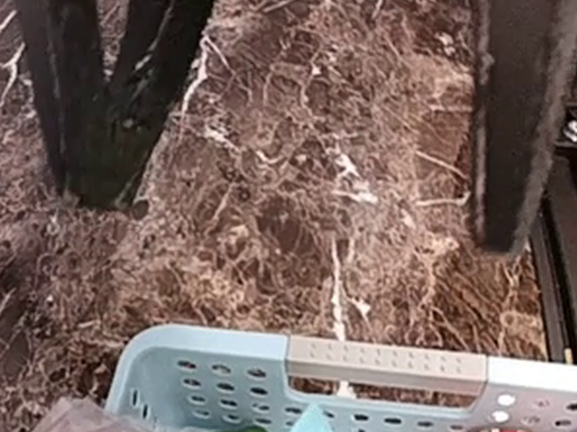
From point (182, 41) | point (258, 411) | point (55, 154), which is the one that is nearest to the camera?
point (55, 154)

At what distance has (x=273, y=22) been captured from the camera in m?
0.524

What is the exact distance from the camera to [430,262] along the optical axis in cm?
37.5

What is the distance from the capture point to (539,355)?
0.334m

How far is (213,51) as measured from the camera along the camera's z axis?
0.505 meters

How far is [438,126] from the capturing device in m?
0.441

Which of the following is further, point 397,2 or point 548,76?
point 397,2

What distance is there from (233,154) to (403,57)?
0.156 metres

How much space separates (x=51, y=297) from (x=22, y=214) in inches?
2.93

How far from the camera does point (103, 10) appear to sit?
0.556m

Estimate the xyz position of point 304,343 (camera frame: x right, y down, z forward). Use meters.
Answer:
(0.007, 0.049, 0.255)

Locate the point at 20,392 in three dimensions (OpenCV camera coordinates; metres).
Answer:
(-0.146, 0.096, 0.334)

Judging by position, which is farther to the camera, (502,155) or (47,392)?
(47,392)

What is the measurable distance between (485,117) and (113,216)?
1.200 feet

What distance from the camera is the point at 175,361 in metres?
0.262

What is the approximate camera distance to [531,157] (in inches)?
2.60

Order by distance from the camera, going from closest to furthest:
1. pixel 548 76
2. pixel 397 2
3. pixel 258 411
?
pixel 548 76 < pixel 258 411 < pixel 397 2

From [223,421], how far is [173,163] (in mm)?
195

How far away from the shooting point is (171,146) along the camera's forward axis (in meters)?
0.443

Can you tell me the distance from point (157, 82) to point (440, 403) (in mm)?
259

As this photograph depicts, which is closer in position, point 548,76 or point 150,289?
point 548,76

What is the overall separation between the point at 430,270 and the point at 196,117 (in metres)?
0.196

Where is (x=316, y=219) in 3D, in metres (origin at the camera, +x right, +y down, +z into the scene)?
(0.017, 0.002, 0.398)
